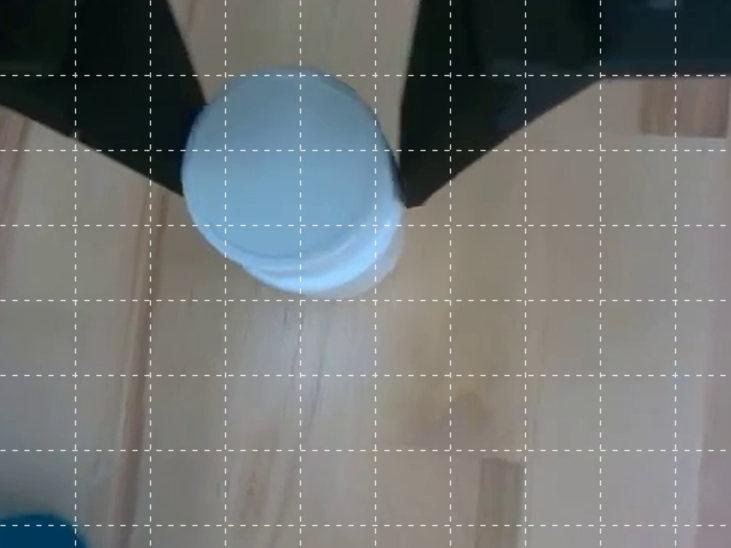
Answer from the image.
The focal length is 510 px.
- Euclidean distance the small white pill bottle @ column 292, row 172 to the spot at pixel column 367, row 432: 0.090 m
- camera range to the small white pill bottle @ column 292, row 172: 0.086 m
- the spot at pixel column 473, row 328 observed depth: 0.147 m
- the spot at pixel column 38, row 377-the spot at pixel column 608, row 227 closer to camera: the spot at pixel column 608, row 227
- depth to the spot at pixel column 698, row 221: 0.140 m
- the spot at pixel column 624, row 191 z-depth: 0.144 m
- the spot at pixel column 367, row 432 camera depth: 0.149 m
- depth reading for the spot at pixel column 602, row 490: 0.139 m
